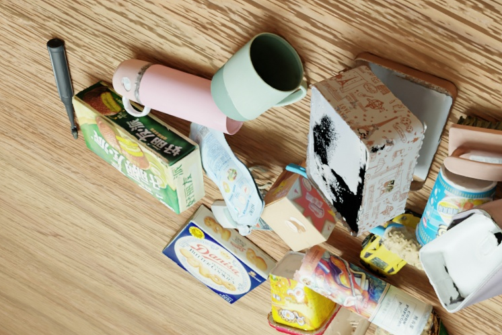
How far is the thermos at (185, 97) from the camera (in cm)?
90.4
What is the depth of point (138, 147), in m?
0.960
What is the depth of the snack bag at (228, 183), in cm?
92.8
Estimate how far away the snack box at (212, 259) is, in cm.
120.0
